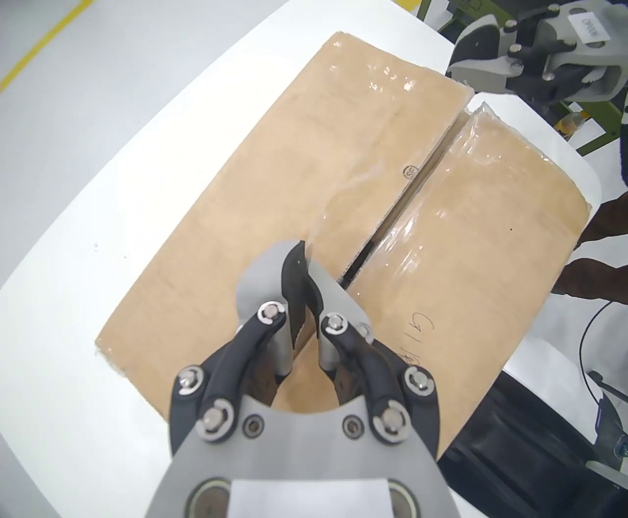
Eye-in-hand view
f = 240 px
1. How much extra depth does the point at (74, 481) have over the small round stamp at pixel (409, 172)?
15.2 centimeters.
